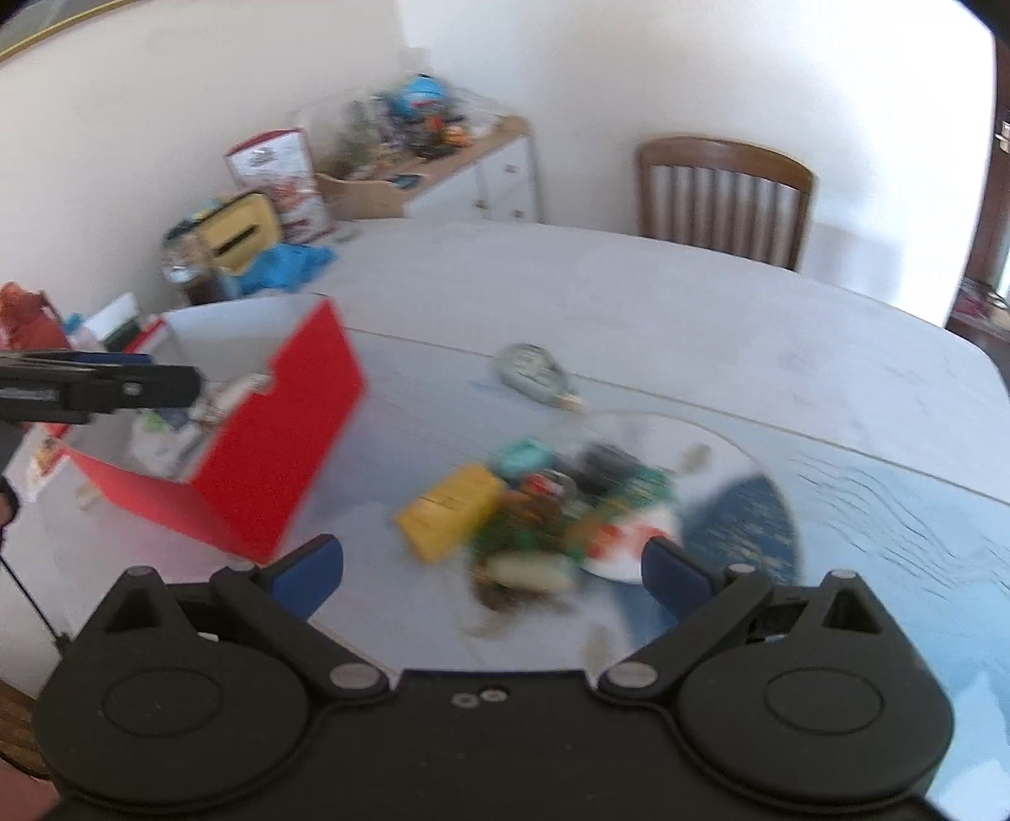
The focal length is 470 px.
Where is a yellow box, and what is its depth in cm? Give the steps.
Location: (451, 509)
Endpoints: (408, 546), (497, 477)
Size in pixels = √((497 - 408)² + (546 - 477)²) = 113 px
True size ≈ 7.4 cm
Distance = focal length × true size / size in pixels = 470 × 7.4 / 113 = 30.8 cm
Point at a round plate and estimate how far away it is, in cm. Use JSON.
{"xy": [638, 436], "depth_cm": 35.7}
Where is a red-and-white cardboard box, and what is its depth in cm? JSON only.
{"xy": [277, 442], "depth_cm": 32.6}
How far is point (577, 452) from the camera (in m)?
0.356
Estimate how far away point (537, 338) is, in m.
0.459
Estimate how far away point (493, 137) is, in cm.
104.8
